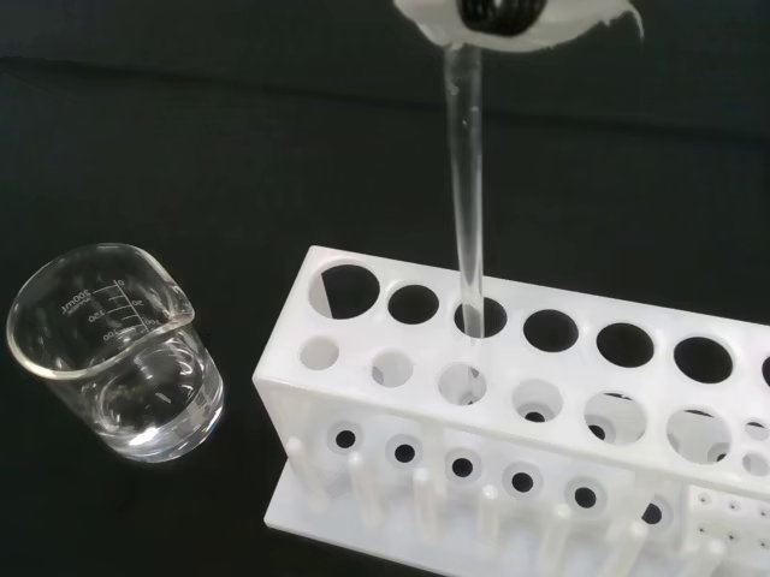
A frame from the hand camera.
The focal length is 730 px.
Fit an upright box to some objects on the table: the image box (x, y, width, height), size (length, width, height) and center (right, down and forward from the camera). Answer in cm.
- clear glass beaker: [6, 244, 218, 218]; [6.7, 6.6, 9.8]; [-12.0, 3.6, 35.0] cm

